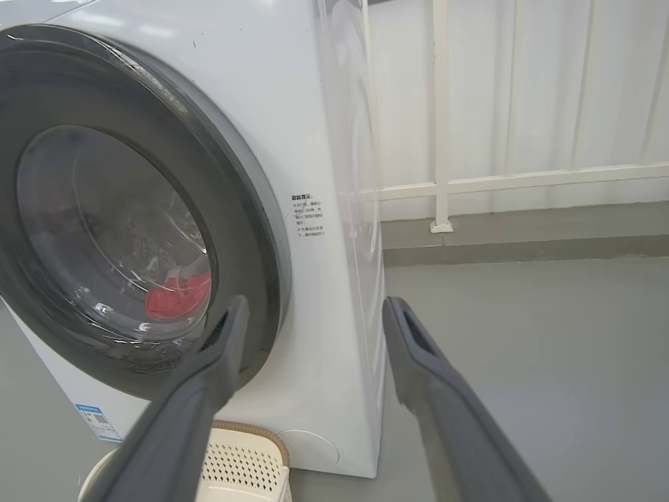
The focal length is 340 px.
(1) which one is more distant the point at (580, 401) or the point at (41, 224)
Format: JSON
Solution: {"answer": "point at (580, 401)"}
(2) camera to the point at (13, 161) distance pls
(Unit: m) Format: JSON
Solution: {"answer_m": 0.358}
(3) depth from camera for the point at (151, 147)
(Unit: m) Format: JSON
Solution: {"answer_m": 0.300}
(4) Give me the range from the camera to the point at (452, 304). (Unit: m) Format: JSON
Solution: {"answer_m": 0.908}
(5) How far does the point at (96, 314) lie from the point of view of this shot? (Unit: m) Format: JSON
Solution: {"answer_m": 0.470}
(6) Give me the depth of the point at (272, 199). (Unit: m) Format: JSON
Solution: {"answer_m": 0.328}
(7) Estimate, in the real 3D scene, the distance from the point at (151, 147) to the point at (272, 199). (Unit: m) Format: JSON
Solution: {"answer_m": 0.123}
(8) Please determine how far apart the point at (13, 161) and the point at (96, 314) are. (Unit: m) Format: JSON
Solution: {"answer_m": 0.232}
